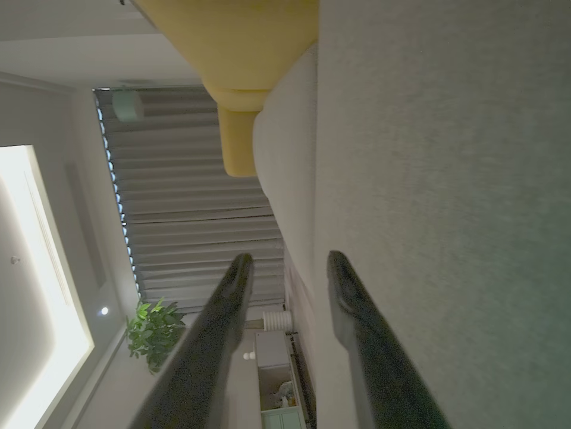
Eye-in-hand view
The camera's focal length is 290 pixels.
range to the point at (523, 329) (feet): 0.3
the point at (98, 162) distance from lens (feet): 11.2
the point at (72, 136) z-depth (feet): 10.6
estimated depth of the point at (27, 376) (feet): 7.3
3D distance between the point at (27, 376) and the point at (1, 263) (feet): 3.1
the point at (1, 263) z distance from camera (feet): 7.1
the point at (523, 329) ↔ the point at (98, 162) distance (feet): 13.3
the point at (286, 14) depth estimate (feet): 1.7
